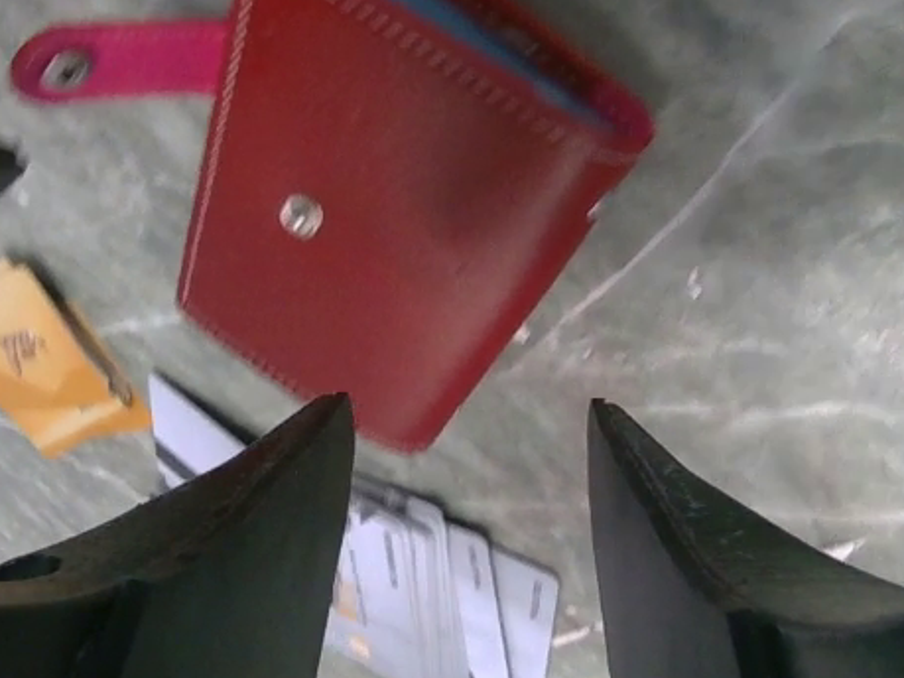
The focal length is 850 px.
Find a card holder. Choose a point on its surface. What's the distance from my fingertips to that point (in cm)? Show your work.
Where the fingertips would meet: pixel (469, 418), depth ~ 14.9 cm
Card holder: pixel (416, 160), depth ~ 16.1 cm
Forward = object depth - fingertip depth = 16.1 - 14.9 = 1.2 cm
Right of the fingertips ~ -1.0 cm
Down from the fingertips ~ -4.7 cm
Distance = sqrt(forward**2 + right**2 + down**2) = sqrt(1.2**2 + (-1.0)**2 + (-4.7)**2) = 5.0 cm
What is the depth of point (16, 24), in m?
0.224
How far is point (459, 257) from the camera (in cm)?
17.1
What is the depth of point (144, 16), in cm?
20.1
